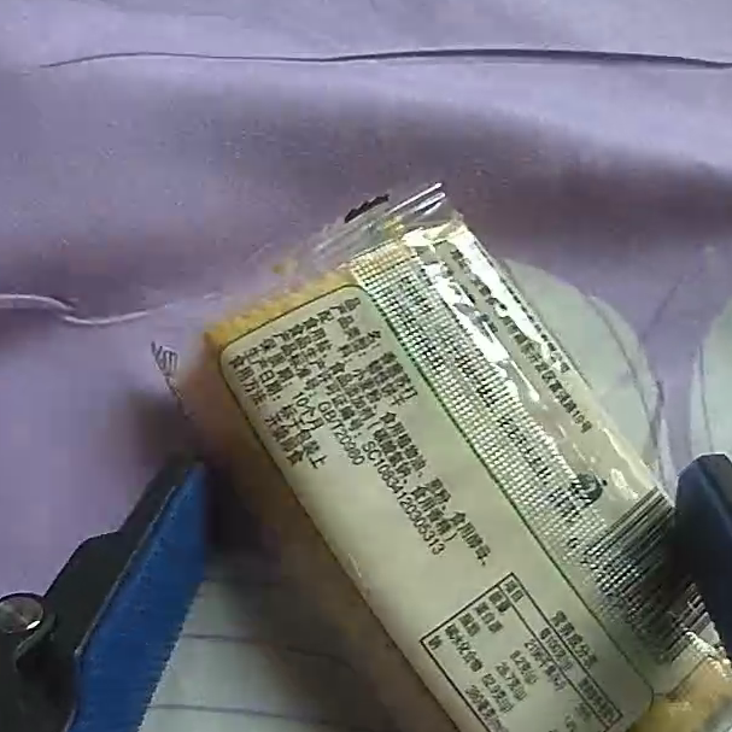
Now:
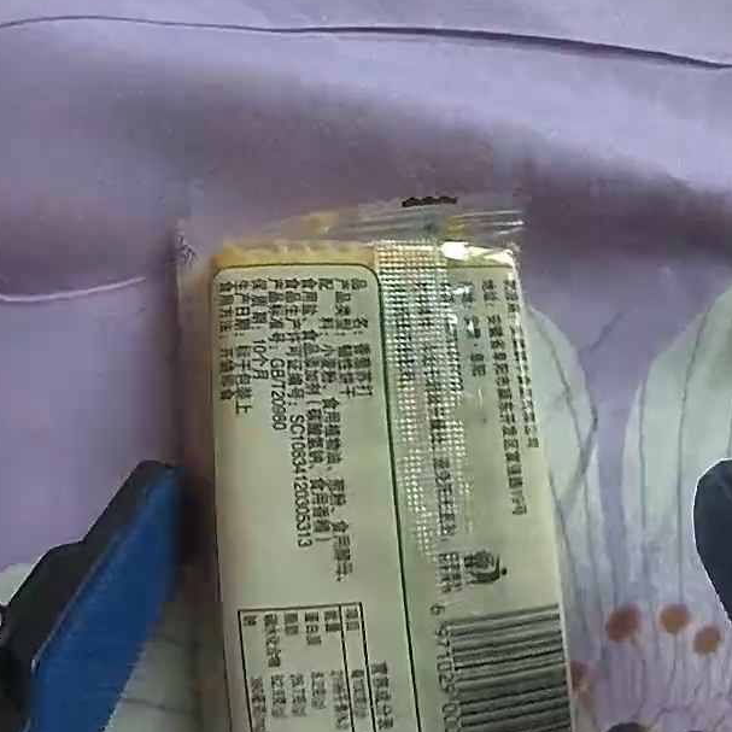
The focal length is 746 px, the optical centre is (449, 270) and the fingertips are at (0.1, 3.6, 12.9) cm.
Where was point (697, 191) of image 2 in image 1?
[727, 176]
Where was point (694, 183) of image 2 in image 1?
[723, 170]
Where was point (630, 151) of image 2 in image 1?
[661, 146]
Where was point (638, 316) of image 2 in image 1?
[687, 294]
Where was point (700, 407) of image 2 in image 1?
out of view
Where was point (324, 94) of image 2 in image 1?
[377, 113]
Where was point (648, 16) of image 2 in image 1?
[659, 26]
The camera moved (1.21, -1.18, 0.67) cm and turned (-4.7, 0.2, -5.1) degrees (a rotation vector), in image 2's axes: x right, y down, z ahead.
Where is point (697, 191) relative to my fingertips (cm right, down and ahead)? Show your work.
Same point in image 1: (727, 176)
Lens distortion: noticeable, but triangulation still works here
With the camera's turn undone = (727, 176) rotated by (4.7, -0.2, 5.1) degrees = (738, 139)
Disparity in y = 139 - 191 = -52 px
Pixels from centre = 139 - 270 = -131 px
Depth = (focal length · move down - pixels from centre · move ahead) / disparity = (746 · (-1.18) - (-131) · 0.67) / (-52) = (-880.28 - (-87.77)) / (-52) = -792.51 / (-52) = 15.2 cm
Right of the camera ≈ 5.3 cm
Down from the camera ≈ -1.7 cm
From the fingertips = (right, down, depth) - fingertips = (5.3, -1.7, 15.2) - (0.1, 3.6, 12.9) = (5.2, -5.3, 2.3) cm
Between the fingers? no
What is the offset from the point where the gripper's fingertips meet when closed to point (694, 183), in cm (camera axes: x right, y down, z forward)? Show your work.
Same point in image 1: (723, 170)
Lens distortion: noticeable, but triangulation still works here
With the camera's turn undone = (723, 170) rotated by (4.7, -0.2, 5.1) degrees = (734, 132)
Disparity in y = 132 - 183 = -51 px
Pixels from centre = 132 - 270 = -138 px
Depth = (focal length · move down - pixels from centre · move ahead) / disparity = (746 · (-1.18) - (-138) · 0.67) / (-51) = (-880.28 - (-92.46)) / (-51) = -787.82 / (-51) = 15.4 cm
Right of the camera ≈ 5.3 cm
Down from the camera ≈ -1.9 cm
From the fingertips = (right, down, depth) - fingertips = (5.3, -1.9, 15.4) - (0.1, 3.6, 12.9) = (5.2, -5.5, 2.5) cm
Between the fingers? no
